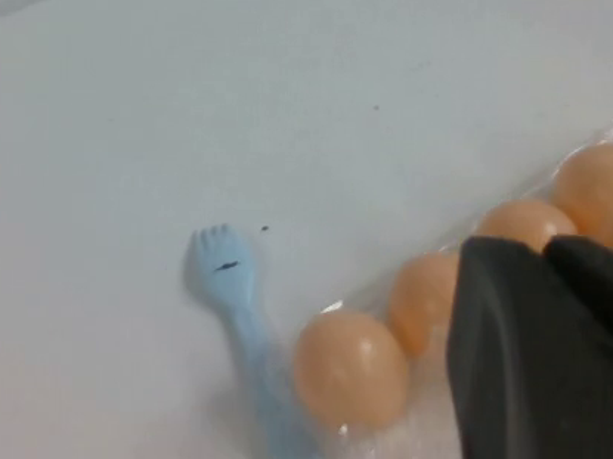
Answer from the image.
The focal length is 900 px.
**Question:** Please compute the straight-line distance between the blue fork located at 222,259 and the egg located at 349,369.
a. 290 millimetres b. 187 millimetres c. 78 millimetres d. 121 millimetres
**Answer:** d

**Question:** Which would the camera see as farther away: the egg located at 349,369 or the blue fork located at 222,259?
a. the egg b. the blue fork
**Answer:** b

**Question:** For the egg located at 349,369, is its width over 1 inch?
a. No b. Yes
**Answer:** b

